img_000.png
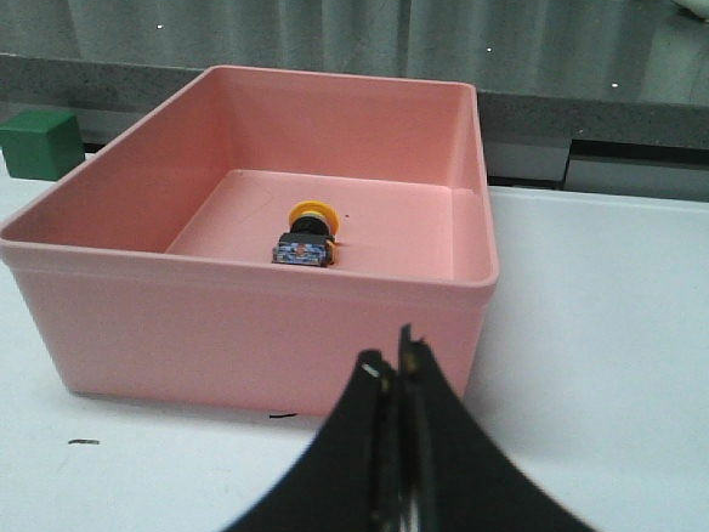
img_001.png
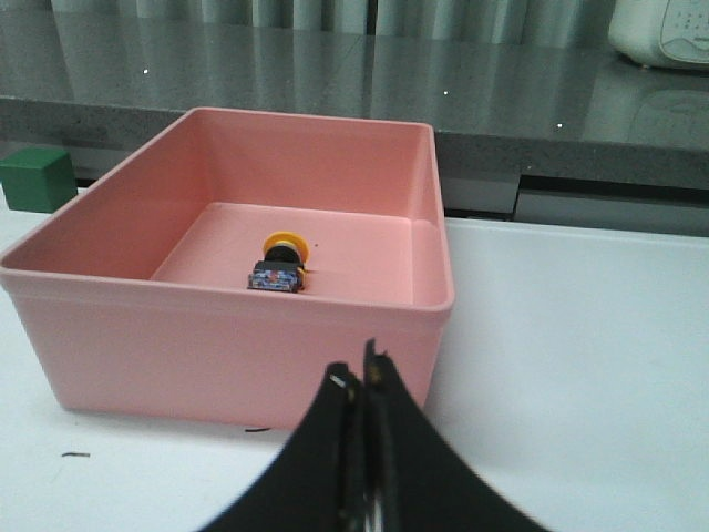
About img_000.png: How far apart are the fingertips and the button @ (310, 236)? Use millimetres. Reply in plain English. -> About 320 mm straight-line.
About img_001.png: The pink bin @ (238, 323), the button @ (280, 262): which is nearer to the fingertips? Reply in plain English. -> My pick is the pink bin.
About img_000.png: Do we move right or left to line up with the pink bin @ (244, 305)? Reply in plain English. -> Easy: left.
